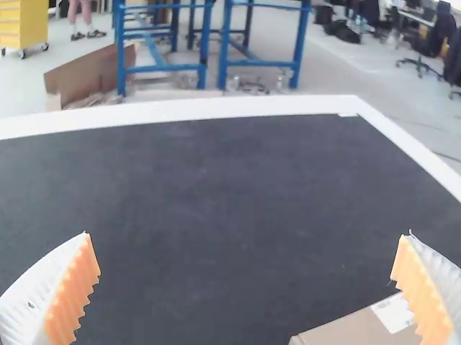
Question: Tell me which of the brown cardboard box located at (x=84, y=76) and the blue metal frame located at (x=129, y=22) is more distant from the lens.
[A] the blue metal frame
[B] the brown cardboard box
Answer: A

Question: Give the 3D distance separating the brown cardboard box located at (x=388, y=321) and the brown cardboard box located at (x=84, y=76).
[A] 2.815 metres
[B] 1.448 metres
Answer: A

